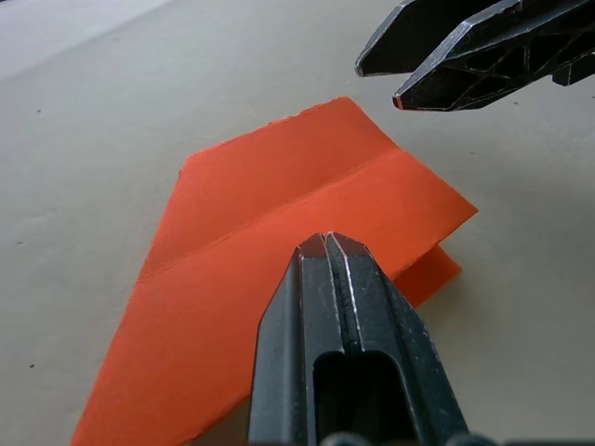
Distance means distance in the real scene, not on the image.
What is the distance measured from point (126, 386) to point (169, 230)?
0.050m

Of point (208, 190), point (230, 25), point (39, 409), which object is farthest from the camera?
point (230, 25)

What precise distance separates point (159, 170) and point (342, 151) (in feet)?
0.243

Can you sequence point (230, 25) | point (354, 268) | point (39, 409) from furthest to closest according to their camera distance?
1. point (230, 25)
2. point (39, 409)
3. point (354, 268)

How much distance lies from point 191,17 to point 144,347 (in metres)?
0.203

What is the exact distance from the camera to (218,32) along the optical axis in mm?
217

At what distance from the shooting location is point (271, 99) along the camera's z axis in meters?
0.185

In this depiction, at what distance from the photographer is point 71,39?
191 millimetres

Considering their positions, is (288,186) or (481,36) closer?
(481,36)

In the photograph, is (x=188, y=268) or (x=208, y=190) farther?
(x=208, y=190)

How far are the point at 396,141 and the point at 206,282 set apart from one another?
0.114 metres

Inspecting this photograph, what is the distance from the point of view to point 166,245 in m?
0.119

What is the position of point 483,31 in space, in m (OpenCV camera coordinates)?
(0.051, -0.052, 0.099)

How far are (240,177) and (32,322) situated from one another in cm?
8.1

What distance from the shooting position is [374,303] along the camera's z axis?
0.211 ft

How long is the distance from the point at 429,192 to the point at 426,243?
0.028 m

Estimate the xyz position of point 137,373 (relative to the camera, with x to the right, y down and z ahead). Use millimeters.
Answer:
(-40, 38, 91)

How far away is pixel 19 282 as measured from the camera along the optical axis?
4.56 inches

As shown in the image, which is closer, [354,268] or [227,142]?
[354,268]

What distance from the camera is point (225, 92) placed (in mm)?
185

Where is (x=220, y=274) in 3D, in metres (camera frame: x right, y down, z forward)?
(-0.023, 0.016, 0.108)

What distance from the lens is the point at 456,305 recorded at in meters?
0.131

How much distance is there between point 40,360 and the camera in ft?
0.333
